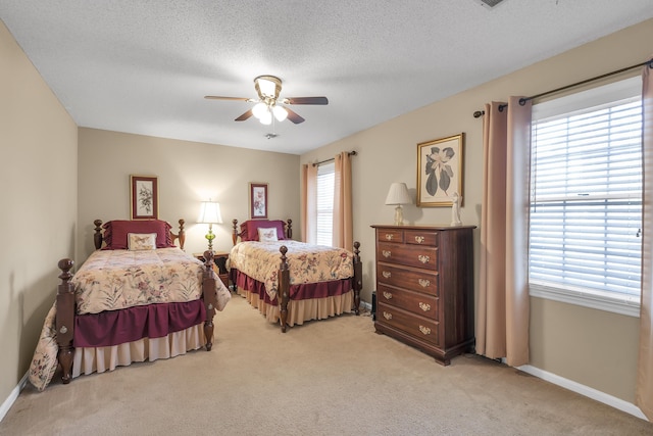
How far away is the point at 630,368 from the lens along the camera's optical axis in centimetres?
202

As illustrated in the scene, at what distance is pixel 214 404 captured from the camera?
209 cm

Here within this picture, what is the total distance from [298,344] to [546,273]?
2.30m

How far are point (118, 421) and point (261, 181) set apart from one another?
4.31 meters

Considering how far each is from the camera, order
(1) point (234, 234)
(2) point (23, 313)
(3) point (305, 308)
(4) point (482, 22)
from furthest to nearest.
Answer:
(1) point (234, 234), (3) point (305, 308), (2) point (23, 313), (4) point (482, 22)

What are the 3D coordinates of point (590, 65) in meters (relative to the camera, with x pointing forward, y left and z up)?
(2.22, -1.91, 1.10)

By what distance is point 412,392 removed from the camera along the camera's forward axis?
2.24 meters

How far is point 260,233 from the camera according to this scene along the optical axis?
521cm

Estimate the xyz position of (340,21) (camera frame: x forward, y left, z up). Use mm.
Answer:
(1986, -89, 1271)

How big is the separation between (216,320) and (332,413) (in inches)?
88.5

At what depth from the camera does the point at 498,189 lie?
2.65 metres

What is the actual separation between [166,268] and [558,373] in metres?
3.37

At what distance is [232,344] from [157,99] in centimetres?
269

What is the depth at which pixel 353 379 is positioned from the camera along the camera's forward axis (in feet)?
7.93

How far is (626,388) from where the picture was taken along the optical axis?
6.66 feet

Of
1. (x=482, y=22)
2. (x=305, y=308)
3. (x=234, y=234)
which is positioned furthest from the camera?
(x=234, y=234)

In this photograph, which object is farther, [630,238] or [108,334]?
[108,334]

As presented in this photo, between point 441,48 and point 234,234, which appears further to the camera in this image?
point 234,234

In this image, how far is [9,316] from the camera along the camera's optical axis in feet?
6.91

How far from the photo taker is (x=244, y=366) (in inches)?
104

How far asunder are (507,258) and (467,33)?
1.75 meters

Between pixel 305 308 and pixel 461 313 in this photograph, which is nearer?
pixel 461 313

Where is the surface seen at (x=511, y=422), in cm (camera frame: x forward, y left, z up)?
(192, -116, -128)
